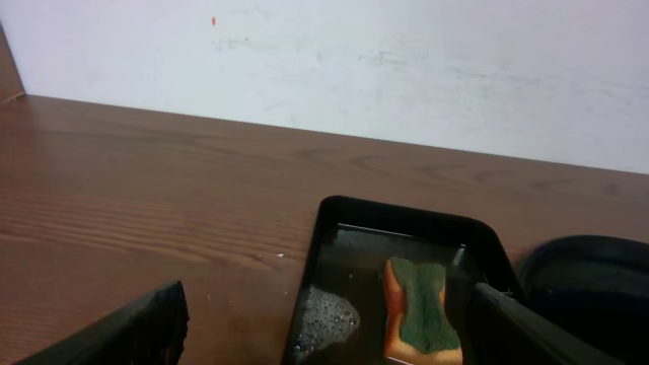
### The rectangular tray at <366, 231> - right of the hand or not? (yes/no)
yes

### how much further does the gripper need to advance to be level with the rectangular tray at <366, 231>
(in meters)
Something like 0.239 m.

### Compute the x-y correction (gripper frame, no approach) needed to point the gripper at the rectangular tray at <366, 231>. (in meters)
The gripper should go 0.044 m to the right and 0.140 m down.

